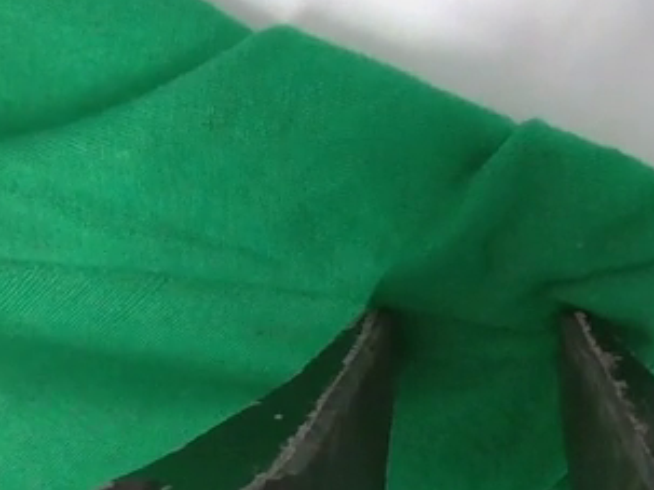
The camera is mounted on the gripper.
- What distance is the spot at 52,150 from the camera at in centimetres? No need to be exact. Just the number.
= 18
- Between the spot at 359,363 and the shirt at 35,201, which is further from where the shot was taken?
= shirt at 35,201
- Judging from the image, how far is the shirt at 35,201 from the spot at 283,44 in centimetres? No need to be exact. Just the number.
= 6
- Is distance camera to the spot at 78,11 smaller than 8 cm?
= No.
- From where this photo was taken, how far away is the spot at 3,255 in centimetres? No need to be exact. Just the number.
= 19
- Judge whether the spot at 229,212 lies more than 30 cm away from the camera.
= No.
